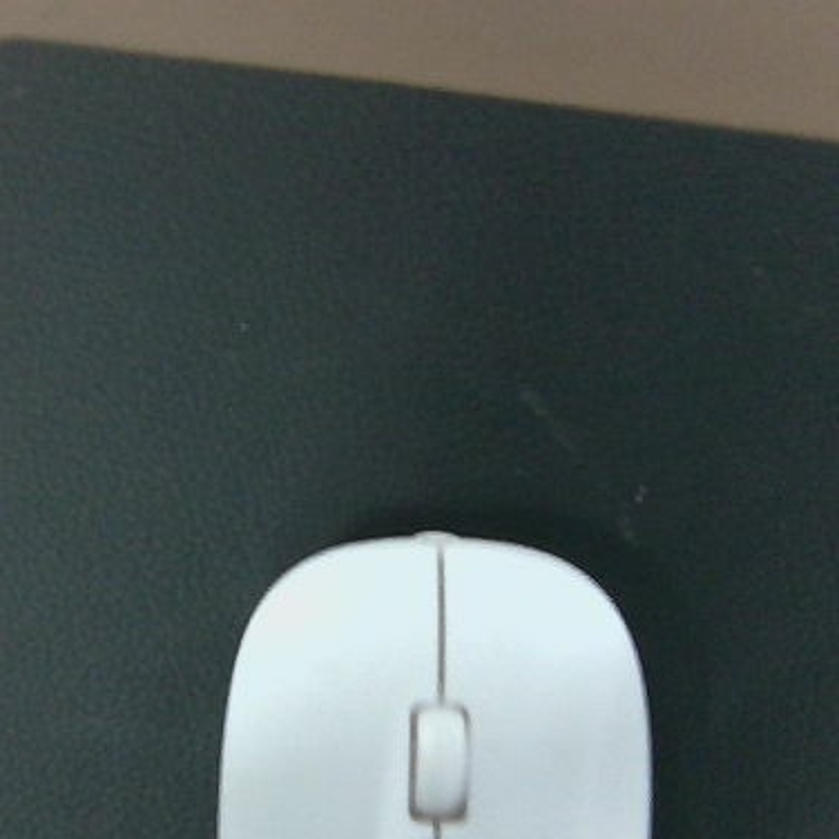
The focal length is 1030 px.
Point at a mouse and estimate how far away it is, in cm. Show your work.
Location: (436, 815)
Edges: (219, 802), (650, 802)
Size in the image = 650 - 219 = 431 px
Real size: about 5.8 cm
Distance = focal length * real size / size in the image = 1030 * 5.8 / 431 = 13.9 cm
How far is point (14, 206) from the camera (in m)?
0.140
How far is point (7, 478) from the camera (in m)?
0.149
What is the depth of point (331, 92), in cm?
13.7
